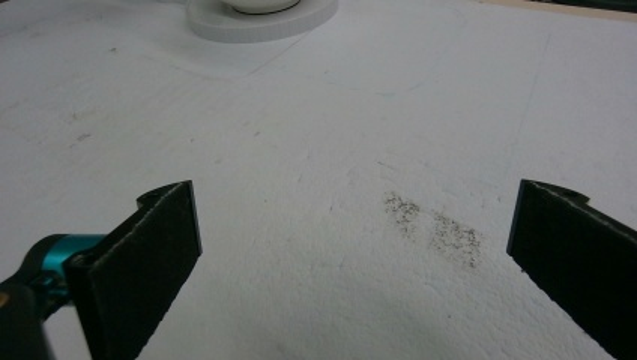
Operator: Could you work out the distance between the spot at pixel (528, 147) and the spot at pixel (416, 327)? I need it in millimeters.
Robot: About 133 millimeters
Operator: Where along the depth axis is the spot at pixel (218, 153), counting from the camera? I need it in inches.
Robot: About 8.2 inches
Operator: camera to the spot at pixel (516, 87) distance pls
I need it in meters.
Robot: About 0.236 meters
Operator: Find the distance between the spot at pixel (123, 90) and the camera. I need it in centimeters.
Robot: About 27.3 centimeters
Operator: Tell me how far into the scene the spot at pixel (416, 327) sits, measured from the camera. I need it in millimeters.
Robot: About 130 millimeters
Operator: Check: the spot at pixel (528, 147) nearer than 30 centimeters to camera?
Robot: Yes
